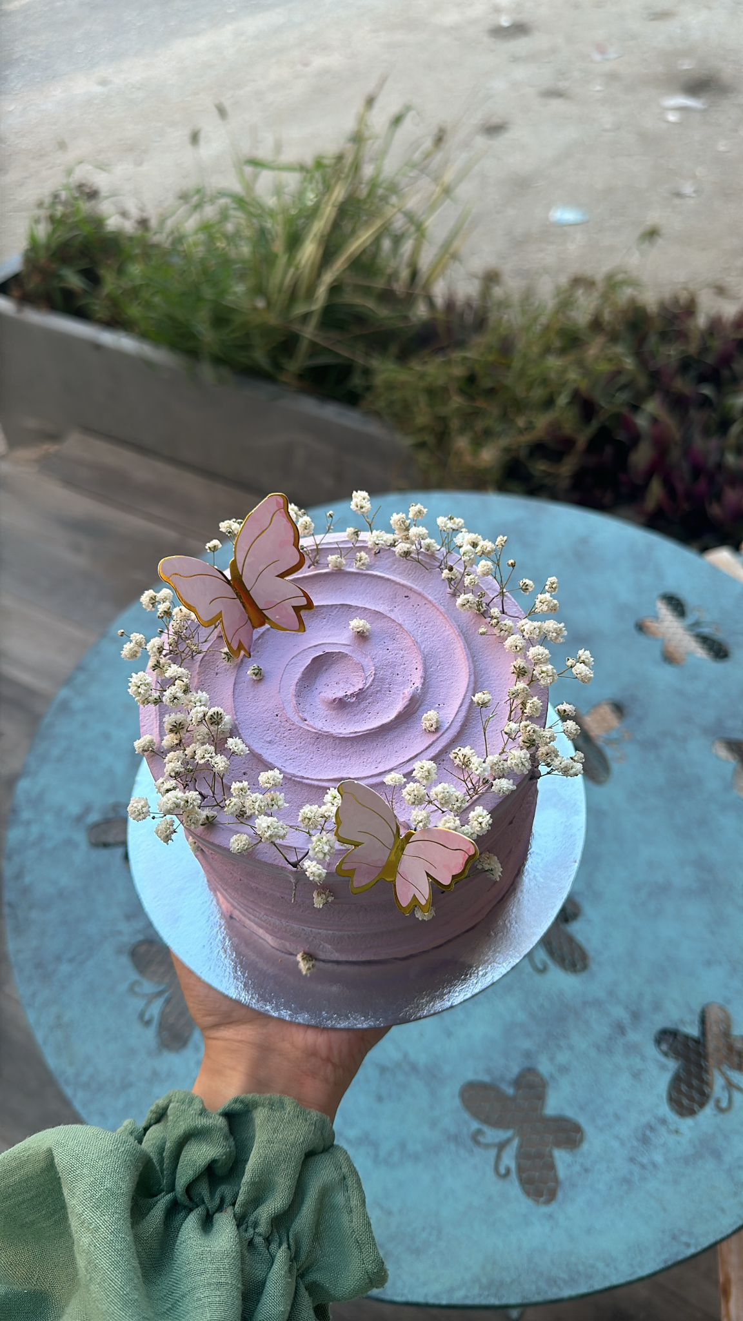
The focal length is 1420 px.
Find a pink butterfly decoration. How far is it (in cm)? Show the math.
Location: (246, 579)
Edge pixels: (200, 622), (298, 531)
Size in the image = √((298 - 200)² + (622 - 531)²) = 134 px
Physical size ≈ 4.7 cm
Depth = focal length · physical size / size in the image = 1420 · 4.7 / 134 = 49.8 cm
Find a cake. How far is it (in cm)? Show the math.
Location: (349, 727)
Edge pixels: (341, 960), (361, 493)
Size in the image = √((361 - 341)² + (960 - 493)²) = 467 px
Physical size ≈ 16.4 cm
Depth = focal length · physical size / size in the image = 1420 · 16.4 / 467 = 49.9 cm
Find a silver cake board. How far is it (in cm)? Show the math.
Location: (358, 980)
Edge pixels: (168, 941), (557, 913)
Size in the image = √((557 - 168)² + (941 - 913)²) = 390 px
Physical size ≈ 14.8 cm
Depth = focal length · physical size / size in the image = 1420 · 14.8 / 390 = 53.9 cm
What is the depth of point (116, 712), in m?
0.678
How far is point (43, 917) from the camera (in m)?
0.609
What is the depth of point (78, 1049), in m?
0.569
